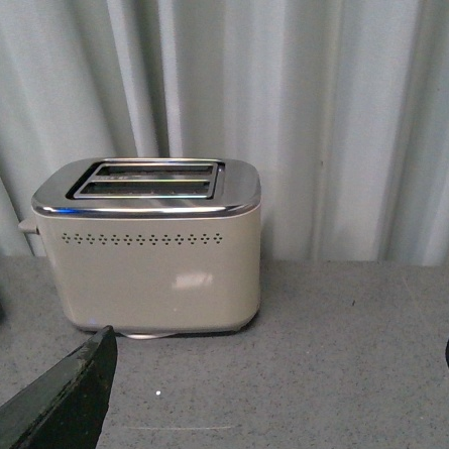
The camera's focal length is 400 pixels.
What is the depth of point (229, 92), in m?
0.57
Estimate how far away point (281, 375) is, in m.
0.45
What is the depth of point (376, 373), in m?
0.45
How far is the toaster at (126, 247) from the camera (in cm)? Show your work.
True size ≈ 23.3 cm
Opposite edges: (44, 247), (259, 248)
Size in pixels = √((259 − 44)² + (248 − 247)²) = 215 px
Depth = focal length × true size ÷ size in pixels = 400 × 23.3 ÷ 215 = 43.3 cm
